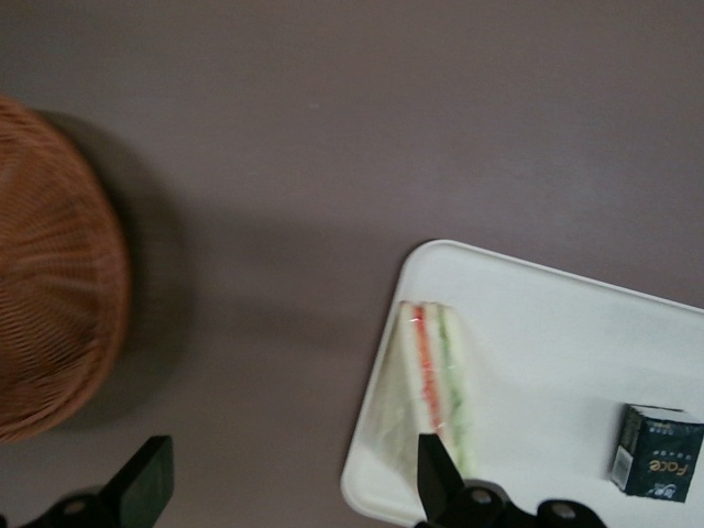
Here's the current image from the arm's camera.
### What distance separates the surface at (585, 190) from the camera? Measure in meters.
Roughly 0.35 meters

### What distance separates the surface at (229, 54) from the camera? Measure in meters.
Roughly 0.35 meters

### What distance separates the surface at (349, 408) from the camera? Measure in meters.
Roughly 0.39 meters

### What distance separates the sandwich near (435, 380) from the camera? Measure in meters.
Roughly 0.34 meters

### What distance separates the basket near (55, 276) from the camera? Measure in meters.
Roughly 0.37 meters

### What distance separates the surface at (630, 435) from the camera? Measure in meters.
Roughly 0.36 meters

